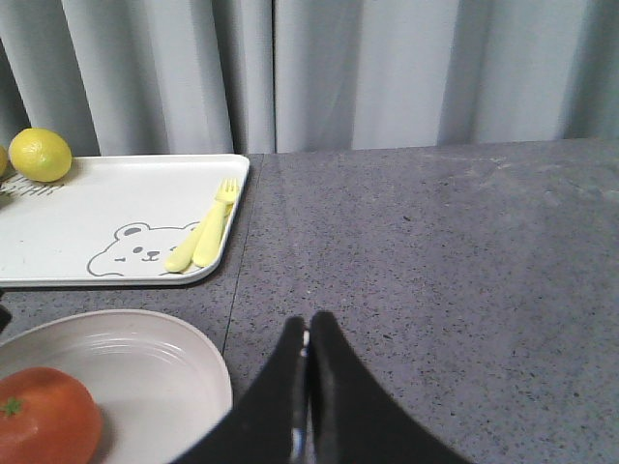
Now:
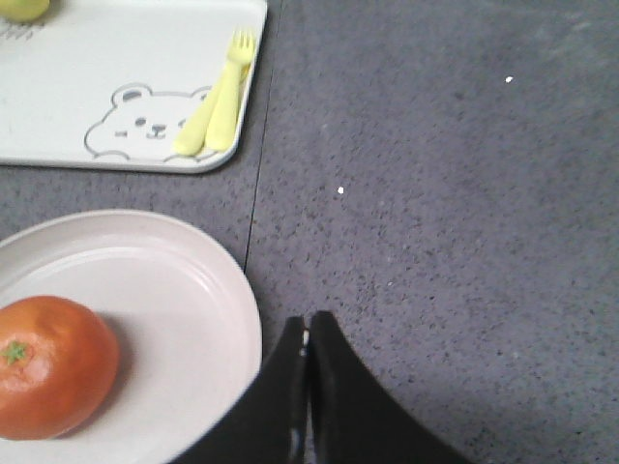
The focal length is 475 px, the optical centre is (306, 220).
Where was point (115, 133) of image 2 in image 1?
[115, 259]
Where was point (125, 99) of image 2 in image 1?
[126, 233]
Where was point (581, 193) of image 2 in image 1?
[515, 284]
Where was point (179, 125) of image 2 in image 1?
[171, 250]
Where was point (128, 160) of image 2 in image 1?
[123, 278]
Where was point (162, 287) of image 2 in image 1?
[145, 375]
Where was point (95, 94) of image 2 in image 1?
[101, 232]
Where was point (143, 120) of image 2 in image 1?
[140, 248]
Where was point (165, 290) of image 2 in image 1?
[148, 377]
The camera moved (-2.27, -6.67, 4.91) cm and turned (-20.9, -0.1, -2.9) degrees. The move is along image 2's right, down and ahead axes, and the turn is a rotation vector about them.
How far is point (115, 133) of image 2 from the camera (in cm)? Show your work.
Match in image 1: (115, 259)
Lens distortion: small
Without the rotation = (115, 259) rotated by (20.9, 0.1, 2.9) degrees = (111, 72)
Disparity in y = 72 - 133 = -61 px
Pixels from centre = 72 - 220 = -148 px
Depth = (focal length × move down - pixels from centre × move ahead) / disparity = (475 × (-6.67) - (-148) × 4.91) / (-61) = (-3168.25 - (-726.68)) / (-61) = -2441.57 / (-61) = 40.0 cm
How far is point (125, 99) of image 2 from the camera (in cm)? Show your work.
Match in image 1: (126, 233)
Lens distortion: small
Without the rotation = (126, 233) rotated by (20.9, 0.1, 2.9) degrees = (120, 43)
Disparity in y = 43 - 99 = -56 px
Pixels from centre = 43 - 220 = -177 px
Depth = (focal length × move down - pixels from centre × move ahead) / disparity = (475 × (-6.67) - (-177) × 4.91) / (-56) = (-3168.25 - (-869.07)) / (-56) = -2299.18 / (-56) = 41.1 cm
